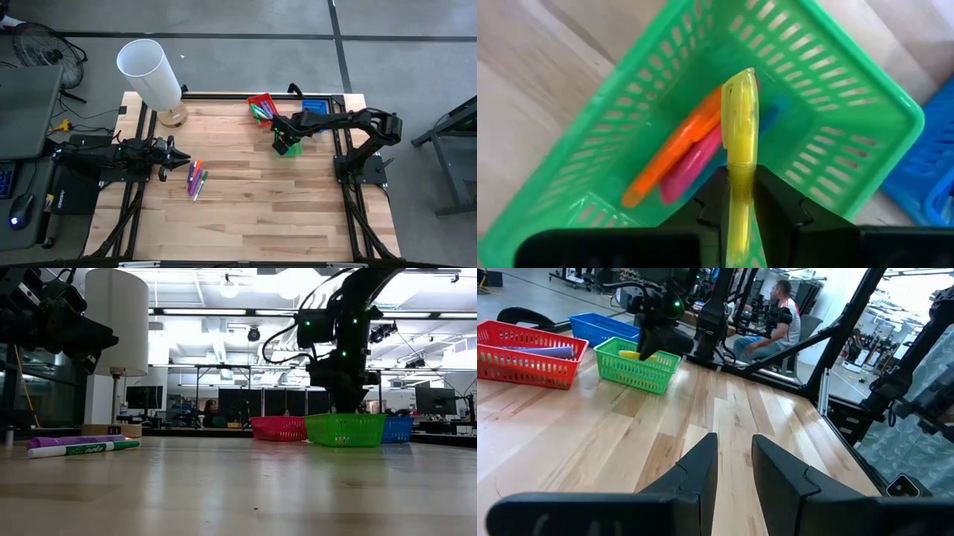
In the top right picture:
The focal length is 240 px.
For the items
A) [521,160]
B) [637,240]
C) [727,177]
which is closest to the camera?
[637,240]

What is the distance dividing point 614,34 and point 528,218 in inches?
3.89

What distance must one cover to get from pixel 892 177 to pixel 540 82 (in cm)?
21.1

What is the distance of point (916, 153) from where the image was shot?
5.57 inches

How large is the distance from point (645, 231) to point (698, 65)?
118mm

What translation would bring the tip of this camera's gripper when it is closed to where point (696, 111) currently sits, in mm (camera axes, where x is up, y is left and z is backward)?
(31, 23, -26)

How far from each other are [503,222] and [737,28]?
5.17 inches

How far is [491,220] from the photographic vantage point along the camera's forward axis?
0.14 meters

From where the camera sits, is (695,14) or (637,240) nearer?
(637,240)

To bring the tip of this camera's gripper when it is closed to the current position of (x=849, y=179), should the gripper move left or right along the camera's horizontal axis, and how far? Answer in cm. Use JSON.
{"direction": "right", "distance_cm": 5.2}

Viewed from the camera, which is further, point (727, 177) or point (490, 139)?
point (490, 139)

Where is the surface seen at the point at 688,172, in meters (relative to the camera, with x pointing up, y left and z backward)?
(-0.022, 0.017, -0.137)

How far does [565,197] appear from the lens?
0.12 m

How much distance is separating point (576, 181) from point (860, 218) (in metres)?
0.18

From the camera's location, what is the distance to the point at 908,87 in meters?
0.17

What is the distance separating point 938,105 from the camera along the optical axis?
0.16 meters

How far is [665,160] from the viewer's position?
0.13m

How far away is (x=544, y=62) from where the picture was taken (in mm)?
131

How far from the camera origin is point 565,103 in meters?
0.14

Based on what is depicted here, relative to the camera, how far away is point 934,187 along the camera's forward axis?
4.53 inches

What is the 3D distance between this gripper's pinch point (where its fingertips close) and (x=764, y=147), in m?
0.05

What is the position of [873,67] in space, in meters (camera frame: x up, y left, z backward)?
(0.027, -0.063, -0.098)

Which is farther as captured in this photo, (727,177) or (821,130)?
(821,130)

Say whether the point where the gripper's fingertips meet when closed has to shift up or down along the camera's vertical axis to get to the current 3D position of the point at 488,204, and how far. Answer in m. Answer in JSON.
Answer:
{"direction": "down", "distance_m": 0.022}

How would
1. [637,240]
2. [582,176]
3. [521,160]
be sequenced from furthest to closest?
[521,160] > [582,176] > [637,240]

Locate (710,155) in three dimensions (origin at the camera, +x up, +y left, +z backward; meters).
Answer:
(-0.013, 0.005, -0.139)

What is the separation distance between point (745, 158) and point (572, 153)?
0.212 feet
